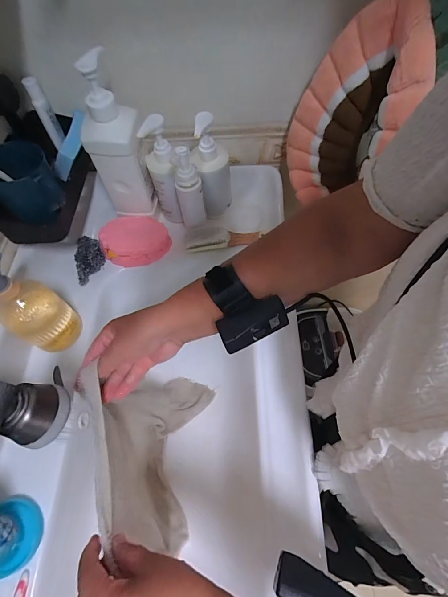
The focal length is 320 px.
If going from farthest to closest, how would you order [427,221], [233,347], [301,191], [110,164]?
[301,191] → [110,164] → [233,347] → [427,221]

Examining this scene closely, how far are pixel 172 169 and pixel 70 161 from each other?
0.173 meters

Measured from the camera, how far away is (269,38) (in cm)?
48.6

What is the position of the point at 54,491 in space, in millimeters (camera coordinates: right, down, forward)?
(-242, 277, 455)

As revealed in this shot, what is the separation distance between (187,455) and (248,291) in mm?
373

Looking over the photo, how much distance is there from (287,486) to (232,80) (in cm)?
66.0

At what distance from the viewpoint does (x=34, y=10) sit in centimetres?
48.2

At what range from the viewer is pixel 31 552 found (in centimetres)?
40.6

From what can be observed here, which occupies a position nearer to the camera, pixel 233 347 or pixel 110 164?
pixel 233 347

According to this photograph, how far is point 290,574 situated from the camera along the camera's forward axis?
9.79 inches

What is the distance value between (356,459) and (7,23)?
739 mm

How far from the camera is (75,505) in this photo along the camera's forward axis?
457mm

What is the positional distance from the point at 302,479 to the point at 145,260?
0.447 meters

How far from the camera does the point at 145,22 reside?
1.547ft

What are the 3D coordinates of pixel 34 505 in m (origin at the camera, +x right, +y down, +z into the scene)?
(-0.259, 0.284, 0.437)

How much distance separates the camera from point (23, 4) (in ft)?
1.555

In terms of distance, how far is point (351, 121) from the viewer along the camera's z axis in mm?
496

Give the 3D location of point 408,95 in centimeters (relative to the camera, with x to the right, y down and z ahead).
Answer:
(23.0, -25.3, 39.4)

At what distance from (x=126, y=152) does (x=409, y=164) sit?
406 millimetres

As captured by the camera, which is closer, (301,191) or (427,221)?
(427,221)

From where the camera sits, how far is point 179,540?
0.483 m

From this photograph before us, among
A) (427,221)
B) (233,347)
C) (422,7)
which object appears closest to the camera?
(427,221)

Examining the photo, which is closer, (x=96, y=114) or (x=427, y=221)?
(x=427, y=221)
